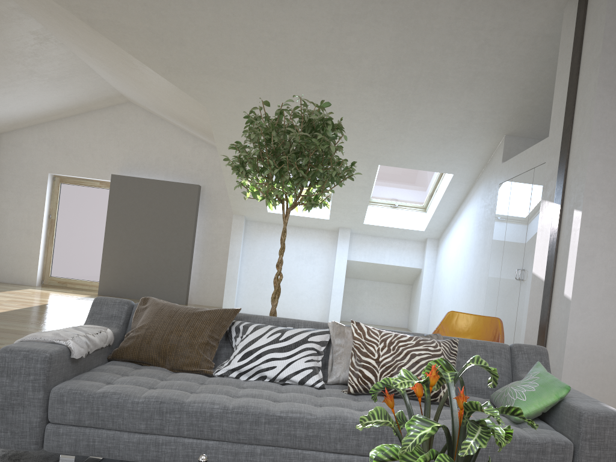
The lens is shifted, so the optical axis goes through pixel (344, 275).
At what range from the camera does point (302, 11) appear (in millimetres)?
5057

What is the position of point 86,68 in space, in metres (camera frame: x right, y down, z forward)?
(-4.07, -3.25, 8.41)

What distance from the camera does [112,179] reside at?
983 centimetres

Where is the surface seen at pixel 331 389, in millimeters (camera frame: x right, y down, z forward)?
(-63, 547, 2558)

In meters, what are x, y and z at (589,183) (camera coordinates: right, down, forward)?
(1.82, -0.68, 3.98)

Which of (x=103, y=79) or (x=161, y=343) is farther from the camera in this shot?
(x=103, y=79)

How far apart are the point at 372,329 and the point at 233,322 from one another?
0.76 m

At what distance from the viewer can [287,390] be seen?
2471 millimetres

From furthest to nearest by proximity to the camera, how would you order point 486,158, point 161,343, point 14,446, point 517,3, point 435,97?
point 486,158, point 435,97, point 517,3, point 161,343, point 14,446

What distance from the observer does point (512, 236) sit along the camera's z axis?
19.2 feet

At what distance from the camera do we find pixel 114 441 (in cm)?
208

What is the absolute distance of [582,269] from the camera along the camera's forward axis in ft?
13.1

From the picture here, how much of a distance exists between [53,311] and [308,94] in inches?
170

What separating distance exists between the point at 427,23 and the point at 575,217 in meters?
2.38

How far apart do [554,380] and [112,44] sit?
5683mm

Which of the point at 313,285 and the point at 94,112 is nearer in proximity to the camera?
the point at 313,285

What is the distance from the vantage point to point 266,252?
9437 mm

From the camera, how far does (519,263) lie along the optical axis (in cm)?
554

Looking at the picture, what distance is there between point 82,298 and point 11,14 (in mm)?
4361

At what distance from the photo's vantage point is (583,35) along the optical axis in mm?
4300

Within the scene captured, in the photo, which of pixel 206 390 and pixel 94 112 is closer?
pixel 206 390

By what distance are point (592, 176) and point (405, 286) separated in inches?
257

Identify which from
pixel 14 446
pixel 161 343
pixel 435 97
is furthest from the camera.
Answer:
pixel 435 97
